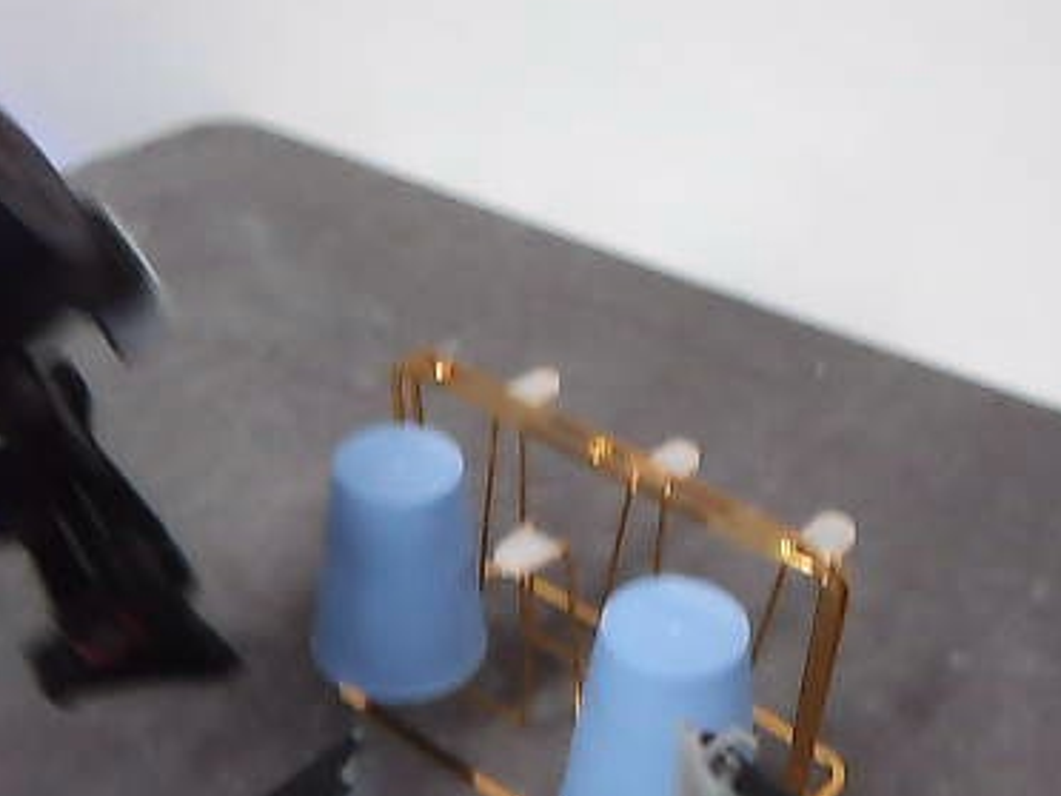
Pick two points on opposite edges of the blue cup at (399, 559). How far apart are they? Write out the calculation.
True size ≈ 12.3 cm
Edges: (399, 423), (399, 703)
Apparent size = 703 - 423 = 280 px
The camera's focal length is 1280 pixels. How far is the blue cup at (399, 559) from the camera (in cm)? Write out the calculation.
Depth = focal length × true size / apparent size = 1280 × 12.3 / 280 = 56.2 cm
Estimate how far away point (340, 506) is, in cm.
52.8
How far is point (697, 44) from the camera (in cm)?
87.1
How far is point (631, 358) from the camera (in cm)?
88.1
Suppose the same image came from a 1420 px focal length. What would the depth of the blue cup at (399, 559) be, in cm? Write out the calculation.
Depth = focal length × true size / apparent size = 1420 × 12.3 / 280 = 62.4 cm
